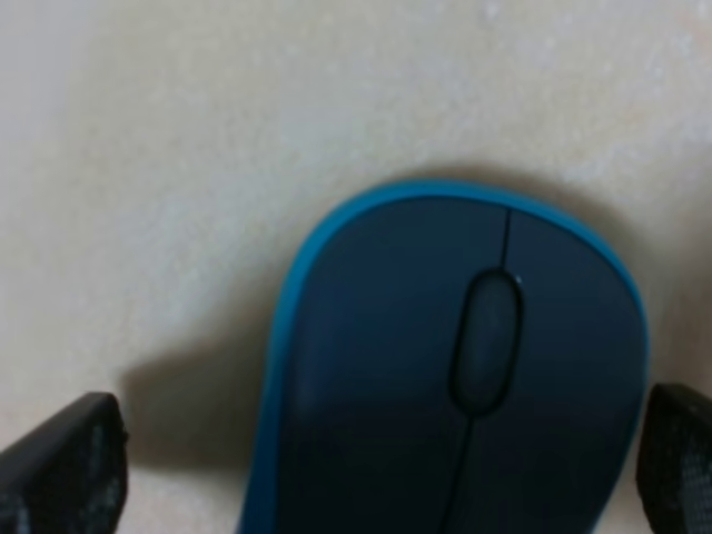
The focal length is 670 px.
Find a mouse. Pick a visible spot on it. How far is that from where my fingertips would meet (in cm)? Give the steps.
Where the fingertips would meet: pixel (380, 442), depth ~ 12.0 cm
Mouse: pixel (455, 366), depth ~ 9.6 cm
Forward = object depth - fingertip depth = 9.6 - 12.0 = -2.4 cm
Right of the fingertips ~ 1.0 cm
Down from the fingertips ~ -1.7 cm
Distance = sqrt(forward**2 + right**2 + down**2) = sqrt((-2.4)**2 + 1.0**2 + (-1.7)**2) = 3.1 cm
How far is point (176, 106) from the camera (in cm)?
11.2
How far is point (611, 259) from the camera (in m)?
0.106
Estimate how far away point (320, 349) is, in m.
0.095
